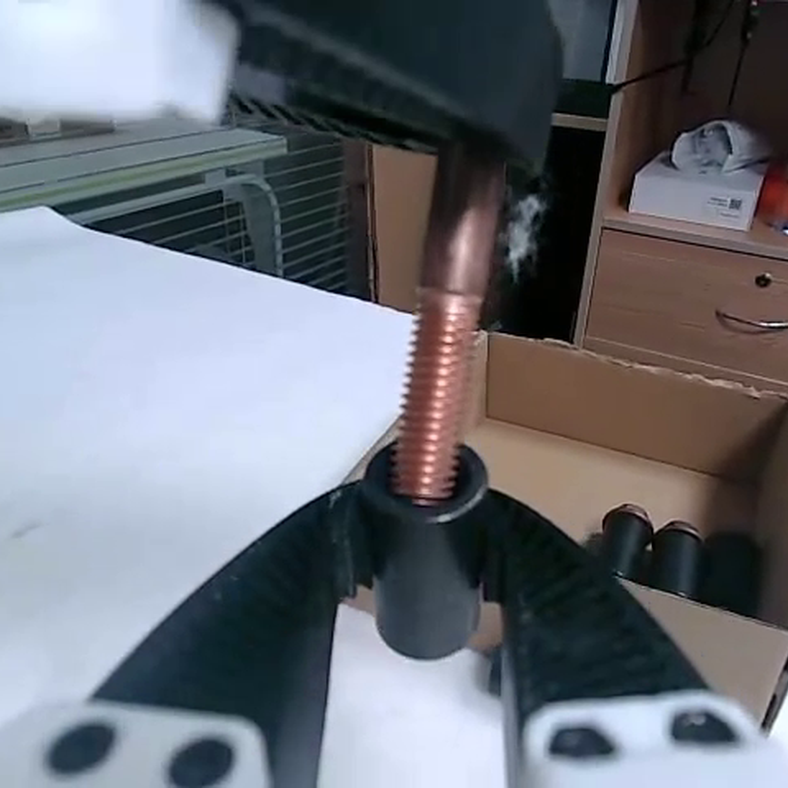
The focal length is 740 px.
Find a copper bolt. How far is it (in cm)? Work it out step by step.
Location: (468, 181)
Endpoints: (418, 501), (474, 155)
Apparent size = √((474 − 418)² + (501 − 155)²) = 351 px
True size ≈ 5.5 cm
Depth = focal length × true size ÷ apparent size = 740 × 5.5 ÷ 351 = 11.6 cm
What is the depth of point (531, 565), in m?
0.11
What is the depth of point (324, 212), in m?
1.20
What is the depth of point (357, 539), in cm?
12.7
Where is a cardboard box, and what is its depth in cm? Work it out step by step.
Location: (721, 201)
Endpoints: (636, 178), (758, 198)
Apparent size = √((758 − 636)² + (198 − 178)²) = 124 px
True size ≈ 17.6 cm
Depth = focal length × true size ÷ apparent size = 740 × 17.6 ÷ 124 = 105.0 cm
